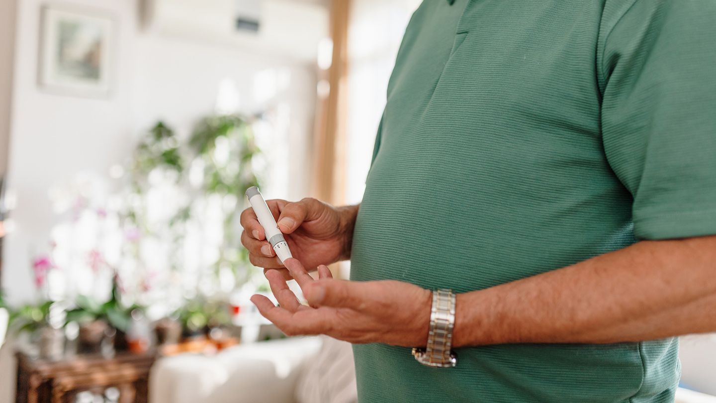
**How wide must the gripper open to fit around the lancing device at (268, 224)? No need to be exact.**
Best guess: 17 millimetres.

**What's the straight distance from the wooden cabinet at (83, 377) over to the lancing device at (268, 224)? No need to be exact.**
About 1622 millimetres apart.

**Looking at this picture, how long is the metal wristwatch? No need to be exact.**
77 millimetres, roughly.

